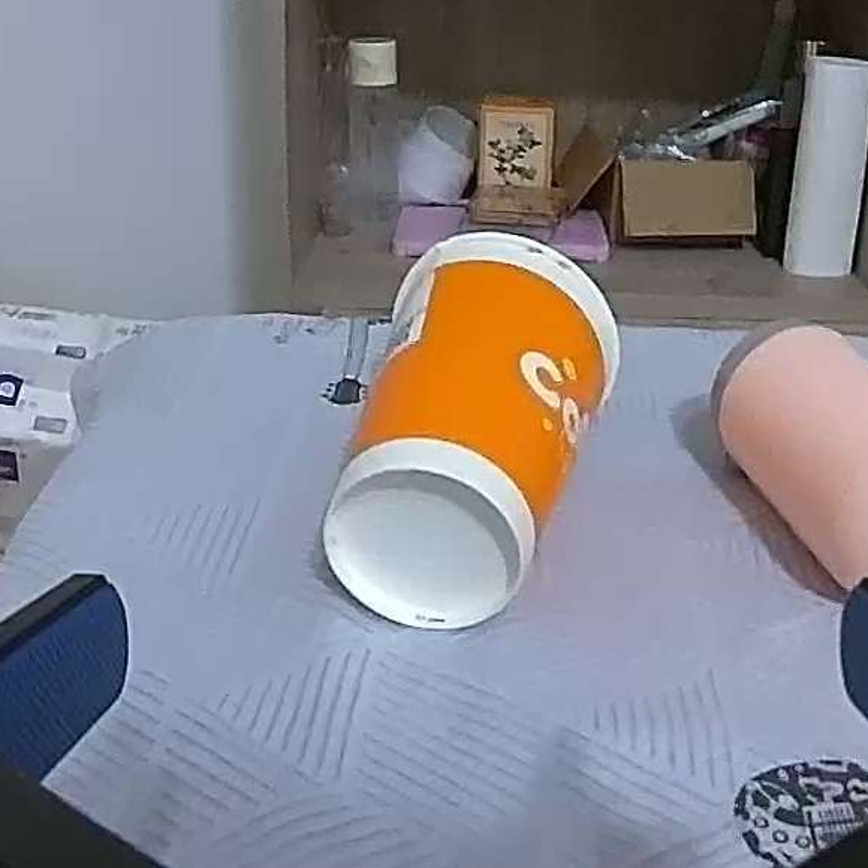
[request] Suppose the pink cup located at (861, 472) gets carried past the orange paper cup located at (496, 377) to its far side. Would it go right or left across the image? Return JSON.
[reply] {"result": "left"}
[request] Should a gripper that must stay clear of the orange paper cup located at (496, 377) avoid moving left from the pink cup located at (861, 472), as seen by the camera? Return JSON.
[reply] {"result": "yes"}
